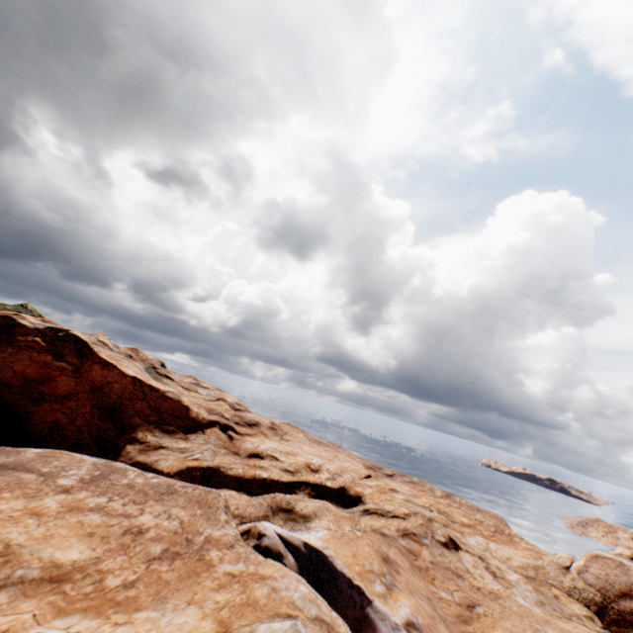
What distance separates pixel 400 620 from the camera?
14727 mm

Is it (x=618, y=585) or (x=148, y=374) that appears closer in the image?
(x=618, y=585)

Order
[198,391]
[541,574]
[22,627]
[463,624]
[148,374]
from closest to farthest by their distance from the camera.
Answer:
[22,627], [463,624], [541,574], [148,374], [198,391]

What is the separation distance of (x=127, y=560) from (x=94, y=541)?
173 cm

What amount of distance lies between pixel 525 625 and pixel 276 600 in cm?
1850

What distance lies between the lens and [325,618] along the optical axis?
12453mm

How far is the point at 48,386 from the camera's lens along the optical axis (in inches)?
1129

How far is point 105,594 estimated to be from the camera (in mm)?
11172

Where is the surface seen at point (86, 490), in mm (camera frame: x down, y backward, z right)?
(8642, -15758, -11449)

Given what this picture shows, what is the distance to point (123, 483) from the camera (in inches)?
670

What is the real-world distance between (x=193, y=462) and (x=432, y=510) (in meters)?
33.0

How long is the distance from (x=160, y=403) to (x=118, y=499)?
61.0 feet

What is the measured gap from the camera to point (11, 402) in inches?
1068

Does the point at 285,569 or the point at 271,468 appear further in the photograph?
the point at 271,468

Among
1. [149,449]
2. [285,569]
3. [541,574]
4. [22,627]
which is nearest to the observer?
[22,627]

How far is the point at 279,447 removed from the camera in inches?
1517

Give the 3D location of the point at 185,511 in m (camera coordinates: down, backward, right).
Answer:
(9.92, -16.08, -6.66)

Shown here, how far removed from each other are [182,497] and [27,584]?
682 centimetres

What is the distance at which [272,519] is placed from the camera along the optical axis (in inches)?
755

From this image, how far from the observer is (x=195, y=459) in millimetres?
29016

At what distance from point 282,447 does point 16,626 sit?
3079cm

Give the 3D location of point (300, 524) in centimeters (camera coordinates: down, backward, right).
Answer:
(1253, -1905, -98)

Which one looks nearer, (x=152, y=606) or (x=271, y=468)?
(x=152, y=606)
